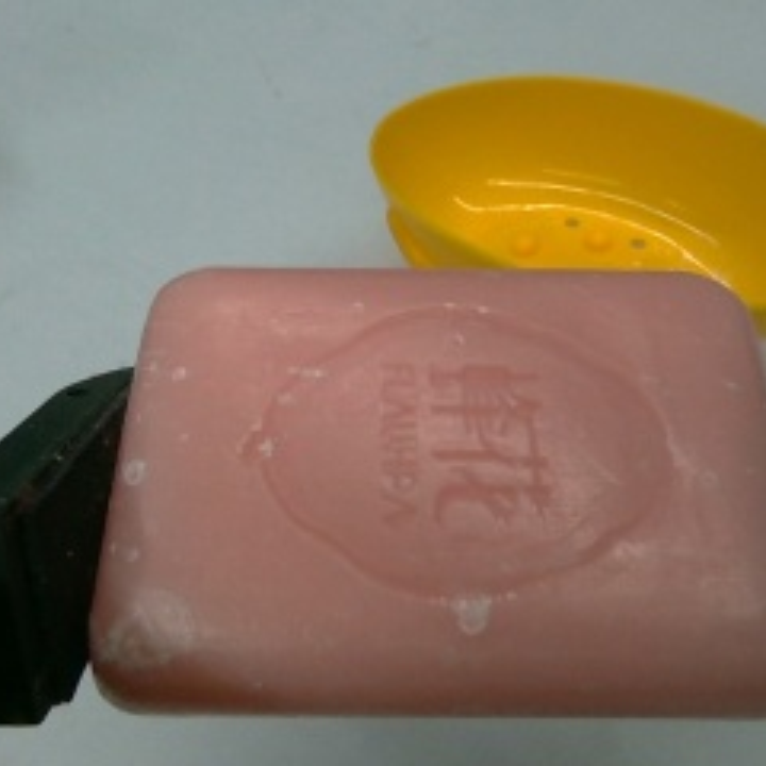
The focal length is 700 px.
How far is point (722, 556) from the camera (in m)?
0.070
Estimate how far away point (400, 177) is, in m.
0.199
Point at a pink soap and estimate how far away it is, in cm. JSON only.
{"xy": [458, 512], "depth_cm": 7.2}
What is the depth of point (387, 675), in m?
0.066
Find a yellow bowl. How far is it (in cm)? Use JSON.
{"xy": [547, 170], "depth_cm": 20.9}
